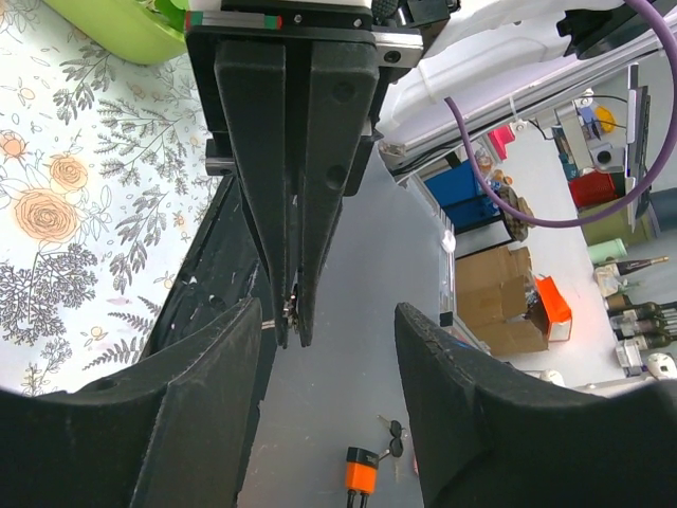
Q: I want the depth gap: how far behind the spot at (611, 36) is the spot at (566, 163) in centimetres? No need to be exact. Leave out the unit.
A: 245
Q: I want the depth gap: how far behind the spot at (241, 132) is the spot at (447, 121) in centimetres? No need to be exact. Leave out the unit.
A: 62
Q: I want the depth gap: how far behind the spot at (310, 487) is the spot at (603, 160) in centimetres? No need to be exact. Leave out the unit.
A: 38
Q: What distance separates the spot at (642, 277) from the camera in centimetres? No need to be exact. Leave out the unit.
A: 221
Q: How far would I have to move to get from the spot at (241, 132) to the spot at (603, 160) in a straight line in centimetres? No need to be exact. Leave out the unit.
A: 88
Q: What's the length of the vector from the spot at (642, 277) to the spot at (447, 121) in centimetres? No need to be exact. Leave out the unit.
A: 209
